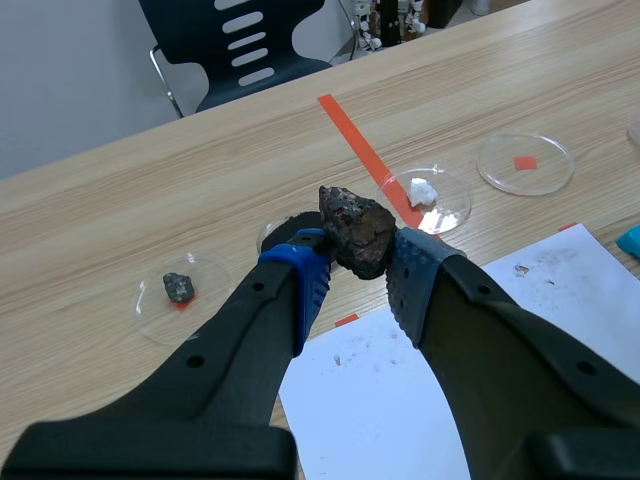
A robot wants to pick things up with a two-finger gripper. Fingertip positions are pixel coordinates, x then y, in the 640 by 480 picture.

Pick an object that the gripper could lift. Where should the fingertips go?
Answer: [[399, 194], [447, 196]]

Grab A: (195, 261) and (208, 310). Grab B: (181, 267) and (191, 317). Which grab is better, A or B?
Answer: B

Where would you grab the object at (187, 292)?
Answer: [[162, 308], [203, 276]]

